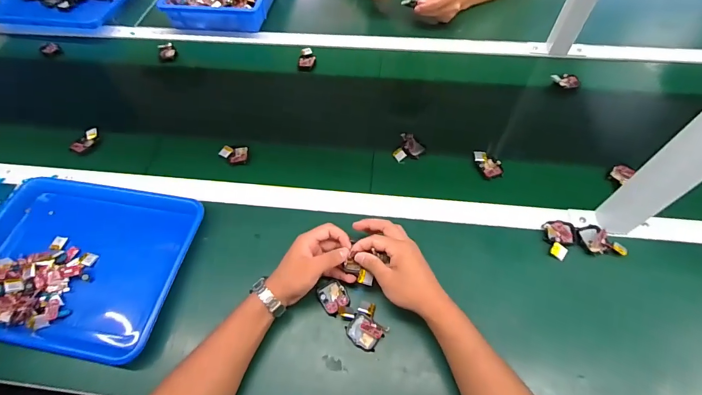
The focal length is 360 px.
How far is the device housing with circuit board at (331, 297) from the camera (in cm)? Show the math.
Endpoints: (321, 280), (340, 310)
True span: about 5.0 cm
Span in the image = sqrt((340 - 321)^2 + (310 - 280)^2) = 36 px
Depth = focal length * true span / span in the image = 360 * 5.0 / 36 = 50.0 cm
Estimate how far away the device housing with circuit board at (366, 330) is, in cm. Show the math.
Endpoints: (349, 323), (378, 342)
True span: about 4.8 cm
Span in the image = sqrt((378 - 349)^2 + (342 - 323)^2) = 35 px
Depth = focal length * true span / span in the image = 360 * 4.8 / 35 = 49.4 cm
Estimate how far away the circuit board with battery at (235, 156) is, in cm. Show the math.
Endpoints: (218, 154), (248, 155)
True span: about 5.6 cm
Span in the image = sqrt((248 - 218)^2 + (155 - 154)^2) = 30 px
Depth = focal length * true span / span in the image = 360 * 5.6 / 30 = 67.2 cm
